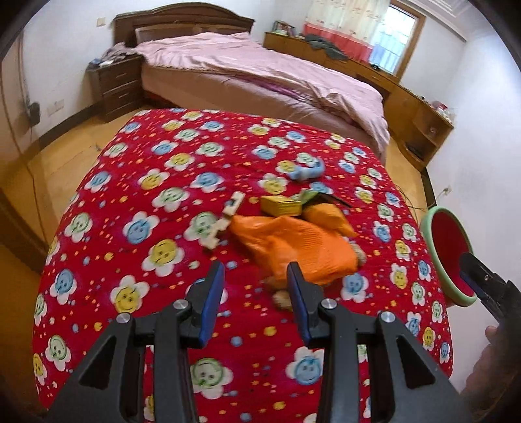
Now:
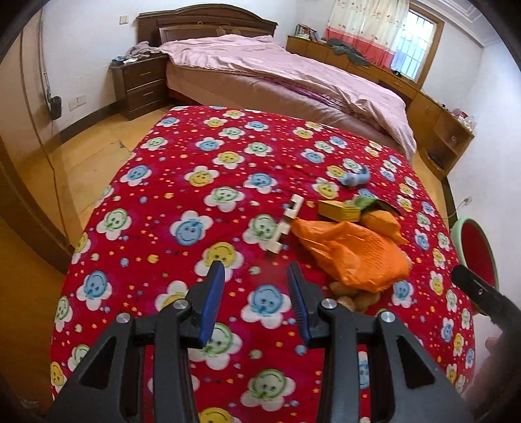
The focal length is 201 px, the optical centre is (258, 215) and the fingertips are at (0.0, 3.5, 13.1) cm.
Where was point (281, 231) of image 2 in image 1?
[218, 228]
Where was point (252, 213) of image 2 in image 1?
[194, 212]
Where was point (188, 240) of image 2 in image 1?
[137, 239]
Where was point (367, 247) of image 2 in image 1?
[304, 241]
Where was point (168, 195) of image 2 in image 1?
[123, 198]
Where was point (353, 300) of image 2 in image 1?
[290, 294]
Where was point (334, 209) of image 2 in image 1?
[272, 204]
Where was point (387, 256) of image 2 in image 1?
[326, 250]
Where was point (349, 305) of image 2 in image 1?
[286, 299]
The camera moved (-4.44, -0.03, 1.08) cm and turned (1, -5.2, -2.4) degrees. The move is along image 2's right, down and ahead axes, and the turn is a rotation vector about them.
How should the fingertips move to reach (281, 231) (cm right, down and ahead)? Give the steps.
Match in image 1: (218, 228)
Lens distortion: small
Corrected for the turn = (218, 228) rotated by (-1, 5.2, 2.4) degrees = (236, 230)
Shift in x = 236 - 281 = -45 px
Pixels from centre = 236 - 258 = -22 px
Depth = (focal length × move right - pixels from centre × move ahead) / shift = (201 × (-4.44) - (-22) × 1.08) / (-45) = (-892.44 - (-23.76)) / (-45) = -868.68 / (-45) = 19.3 cm
Right of the camera = (x - centre x) × depth / focal length = (281 - 258) × 19.3 / 201 = 2.2 cm
Down from the camera = (y - centre y) × depth / focal length = (231 - 215) × 19.3 / 201 = 1.5 cm
From the fingertips = (right, down, depth) - fingertips = (2.2, 1.5, 19.3) - (0.0, 3.5, 13.1) = (2.2, -2.0, 6.2) cm
Between the fingers? no
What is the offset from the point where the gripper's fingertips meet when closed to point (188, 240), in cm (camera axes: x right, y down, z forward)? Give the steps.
Match in image 1: (137, 239)
Lens distortion: too large to triangulate
Depth ≈ 18.0 cm
Right of the camera ≈ -6.6 cm
Down from the camera ≈ 2.4 cm
From the fingertips = (right, down, depth) - fingertips = (-6.6, 2.4, 18.0) - (0.0, 3.5, 13.1) = (-6.6, -1.1, 4.9) cm
Between the fingers? no
